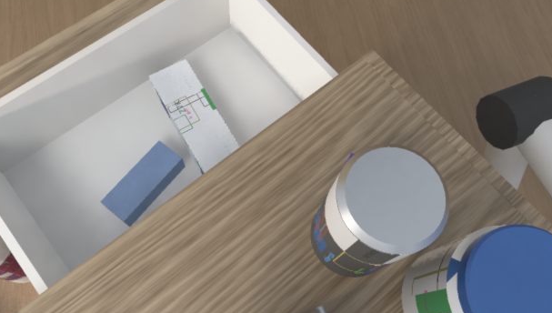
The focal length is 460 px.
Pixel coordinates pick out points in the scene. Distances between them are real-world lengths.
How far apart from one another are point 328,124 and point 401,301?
0.16 m

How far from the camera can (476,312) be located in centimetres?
25.1

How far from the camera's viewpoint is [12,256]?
2.558 feet

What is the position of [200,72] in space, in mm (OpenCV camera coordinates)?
(-95, -106, 581)

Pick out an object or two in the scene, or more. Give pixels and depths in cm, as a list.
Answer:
- can (379, 210): 25.6 cm
- jar (502, 297): 25.4 cm
- block (144, 183): 49.5 cm

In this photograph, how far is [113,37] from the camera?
18.64 inches

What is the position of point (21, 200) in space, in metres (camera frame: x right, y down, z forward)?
(-0.283, 0.049, 0.509)

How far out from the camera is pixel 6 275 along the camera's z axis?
31.84 inches

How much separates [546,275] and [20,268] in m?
0.84

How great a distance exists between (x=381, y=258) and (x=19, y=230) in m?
0.34

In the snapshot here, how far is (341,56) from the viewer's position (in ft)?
3.71

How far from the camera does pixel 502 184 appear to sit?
0.40 metres

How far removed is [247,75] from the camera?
0.58 metres

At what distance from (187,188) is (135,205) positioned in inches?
5.22

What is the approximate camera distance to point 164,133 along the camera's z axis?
548 millimetres
